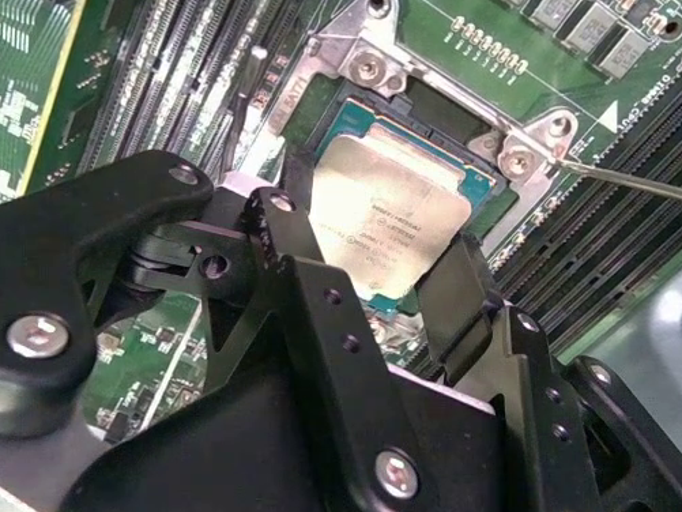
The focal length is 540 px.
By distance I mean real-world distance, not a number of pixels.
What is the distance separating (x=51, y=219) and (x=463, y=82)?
102 millimetres

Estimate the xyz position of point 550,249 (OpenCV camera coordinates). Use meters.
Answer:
(0.062, -0.002, 0.160)

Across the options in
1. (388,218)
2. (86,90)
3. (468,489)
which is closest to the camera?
(468,489)

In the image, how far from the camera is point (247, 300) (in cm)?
11.0

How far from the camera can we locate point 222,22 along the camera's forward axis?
12.9 cm

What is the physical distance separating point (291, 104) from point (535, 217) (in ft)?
0.251

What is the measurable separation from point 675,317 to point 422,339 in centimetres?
7.8

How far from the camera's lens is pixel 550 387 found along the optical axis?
3.83 inches

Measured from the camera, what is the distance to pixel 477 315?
0.414 ft

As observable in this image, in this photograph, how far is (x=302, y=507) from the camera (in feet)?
0.202

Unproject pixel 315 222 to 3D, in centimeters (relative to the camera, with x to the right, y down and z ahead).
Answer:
(-0.7, -0.9, 14.5)

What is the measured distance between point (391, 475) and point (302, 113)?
0.335 feet

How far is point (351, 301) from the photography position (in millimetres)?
88

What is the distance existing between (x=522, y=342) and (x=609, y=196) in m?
0.066

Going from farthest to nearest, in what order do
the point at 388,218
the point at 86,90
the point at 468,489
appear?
the point at 388,218, the point at 86,90, the point at 468,489

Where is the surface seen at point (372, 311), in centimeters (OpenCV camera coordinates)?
(1.0, 1.7, 16.8)

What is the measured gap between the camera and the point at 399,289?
0.518 ft

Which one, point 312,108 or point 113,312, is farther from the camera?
point 312,108

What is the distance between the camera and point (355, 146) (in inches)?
5.26

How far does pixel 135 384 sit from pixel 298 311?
146 millimetres

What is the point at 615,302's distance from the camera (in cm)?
17.0

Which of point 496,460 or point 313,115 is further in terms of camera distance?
point 313,115

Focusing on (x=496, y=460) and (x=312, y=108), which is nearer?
(x=496, y=460)
